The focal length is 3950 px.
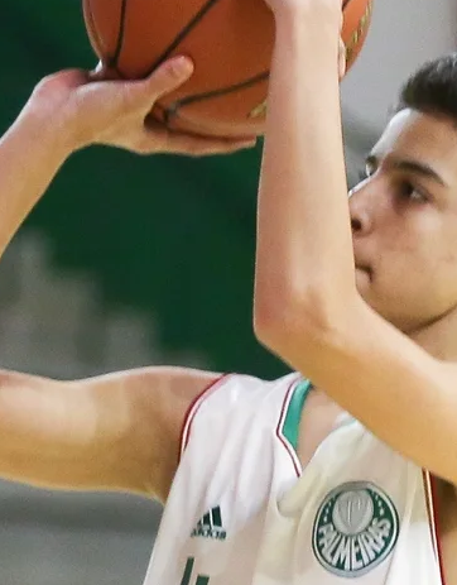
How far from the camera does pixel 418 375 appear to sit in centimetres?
384

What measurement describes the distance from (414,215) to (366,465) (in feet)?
0.87

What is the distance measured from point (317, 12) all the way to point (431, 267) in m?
0.40

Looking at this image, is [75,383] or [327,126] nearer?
[327,126]

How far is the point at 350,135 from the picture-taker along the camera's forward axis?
11613mm

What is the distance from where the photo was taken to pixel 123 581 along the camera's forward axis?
14.9 metres

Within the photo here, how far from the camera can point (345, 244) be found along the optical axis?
3.75m

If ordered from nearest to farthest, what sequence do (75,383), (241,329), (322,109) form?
(322,109) < (75,383) < (241,329)

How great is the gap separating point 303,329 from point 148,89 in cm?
46

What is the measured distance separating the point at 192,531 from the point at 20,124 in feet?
1.53

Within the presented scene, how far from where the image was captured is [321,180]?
3726 mm

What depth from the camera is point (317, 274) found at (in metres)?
3.71

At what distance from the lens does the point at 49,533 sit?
14.9 meters

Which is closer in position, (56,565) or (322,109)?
(322,109)

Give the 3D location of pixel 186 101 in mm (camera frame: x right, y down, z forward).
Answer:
(-45, -201, 4174)

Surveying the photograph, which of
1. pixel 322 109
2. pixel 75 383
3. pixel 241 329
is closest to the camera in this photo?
pixel 322 109

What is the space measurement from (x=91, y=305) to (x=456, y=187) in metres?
11.3

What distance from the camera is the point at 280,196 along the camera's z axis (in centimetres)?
374

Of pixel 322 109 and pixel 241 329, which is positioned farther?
pixel 241 329

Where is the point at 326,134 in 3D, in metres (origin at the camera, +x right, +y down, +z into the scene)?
(0.09, -0.15, 3.76)

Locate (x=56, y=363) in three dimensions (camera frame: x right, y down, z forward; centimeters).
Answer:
(-66, 27, 1509)

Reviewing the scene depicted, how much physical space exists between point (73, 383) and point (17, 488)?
10532 millimetres

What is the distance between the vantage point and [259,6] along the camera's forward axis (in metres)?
4.05
